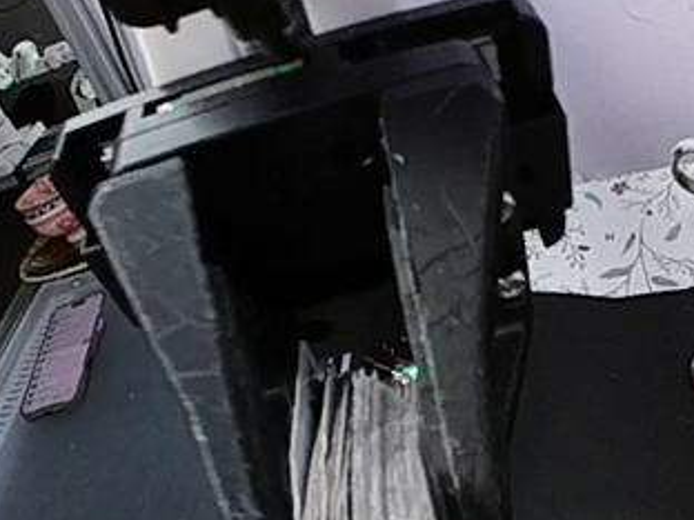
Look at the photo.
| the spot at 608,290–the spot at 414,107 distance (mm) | 494 |
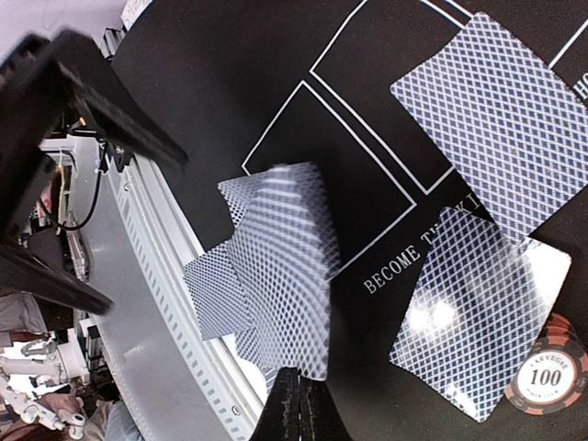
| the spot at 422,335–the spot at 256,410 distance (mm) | 167 |
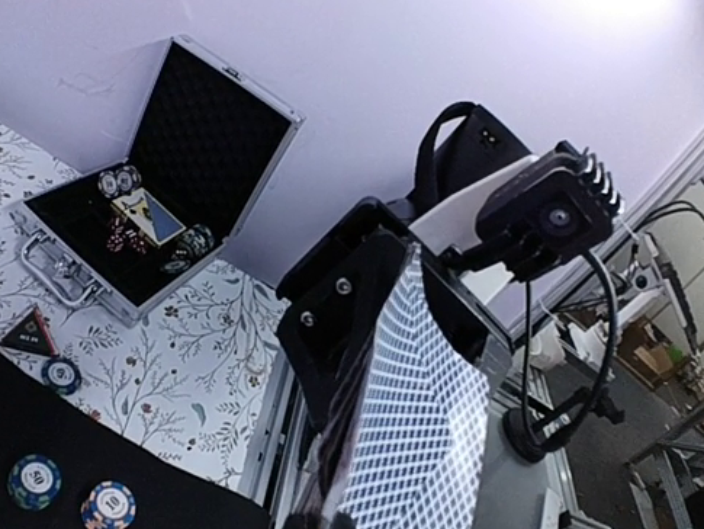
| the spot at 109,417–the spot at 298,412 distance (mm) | 230 |
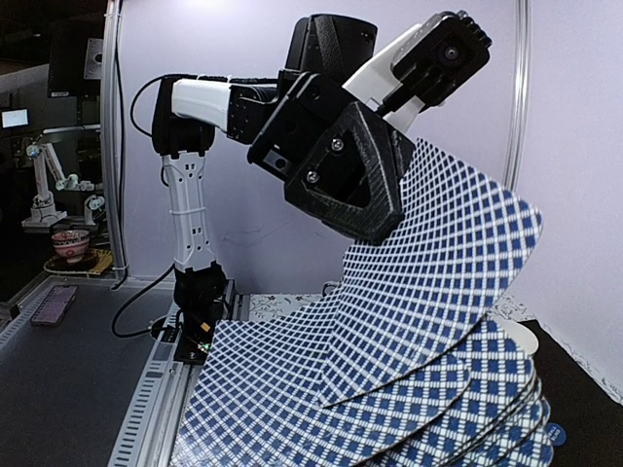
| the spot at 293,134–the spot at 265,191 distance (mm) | 590 |
